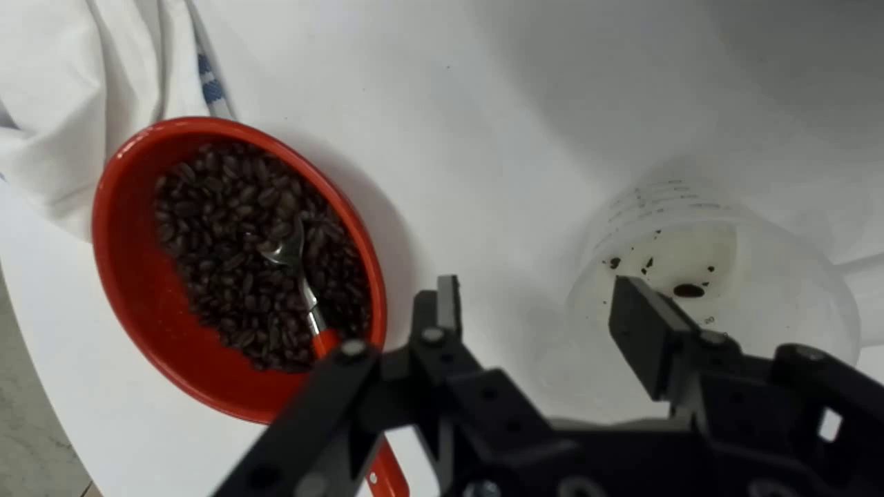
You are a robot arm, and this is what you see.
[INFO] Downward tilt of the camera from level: 62 degrees
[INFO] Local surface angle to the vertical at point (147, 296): 14 degrees
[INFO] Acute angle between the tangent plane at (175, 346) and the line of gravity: 14 degrees
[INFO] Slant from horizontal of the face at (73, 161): 75 degrees
